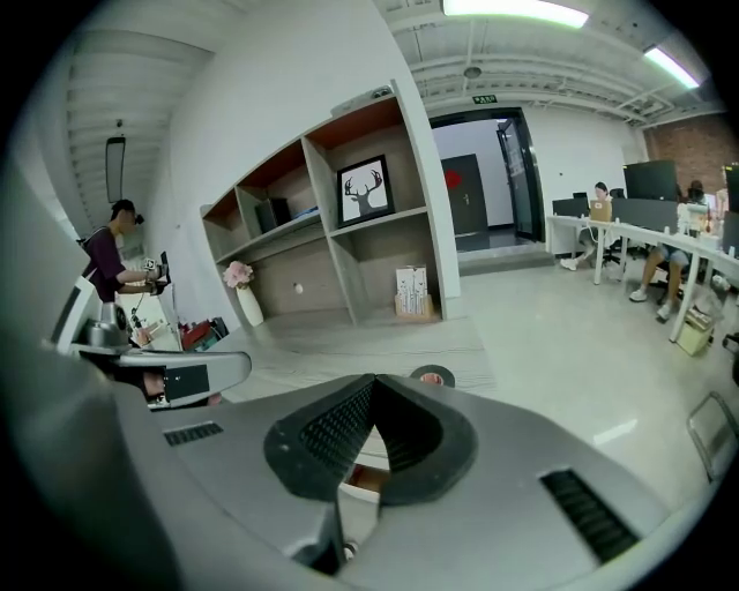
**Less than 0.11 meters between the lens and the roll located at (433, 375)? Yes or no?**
no

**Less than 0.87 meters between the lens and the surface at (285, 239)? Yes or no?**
yes

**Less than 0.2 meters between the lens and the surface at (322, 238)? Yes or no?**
no

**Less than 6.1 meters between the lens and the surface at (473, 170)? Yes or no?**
yes

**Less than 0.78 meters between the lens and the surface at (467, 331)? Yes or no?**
yes

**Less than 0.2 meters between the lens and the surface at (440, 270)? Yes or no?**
no

